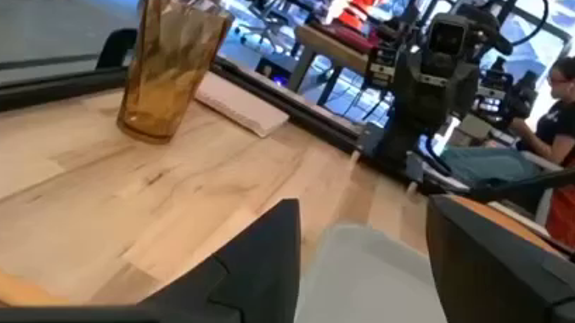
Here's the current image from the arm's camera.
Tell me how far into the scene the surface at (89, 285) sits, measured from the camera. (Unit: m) 0.31 meters.
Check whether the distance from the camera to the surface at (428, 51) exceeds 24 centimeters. Yes.
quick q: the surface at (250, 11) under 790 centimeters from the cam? Yes.
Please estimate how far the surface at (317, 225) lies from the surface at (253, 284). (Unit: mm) 448 millimeters.
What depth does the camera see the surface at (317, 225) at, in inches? 20 inches.
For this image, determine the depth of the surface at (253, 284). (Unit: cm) 7 centimeters.
